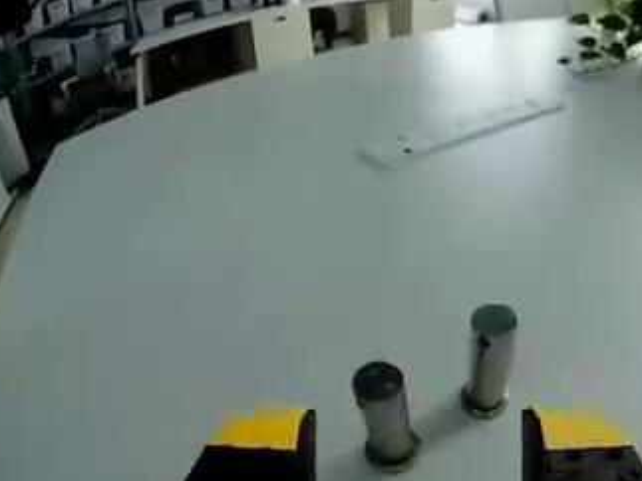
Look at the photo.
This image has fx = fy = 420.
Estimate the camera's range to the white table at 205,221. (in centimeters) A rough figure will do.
39 centimeters
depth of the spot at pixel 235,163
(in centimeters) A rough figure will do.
48 centimeters
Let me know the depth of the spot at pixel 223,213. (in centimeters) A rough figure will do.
39 centimeters
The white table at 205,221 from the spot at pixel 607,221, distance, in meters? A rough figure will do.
0.36 meters
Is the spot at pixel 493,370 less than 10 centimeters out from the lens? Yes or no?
No
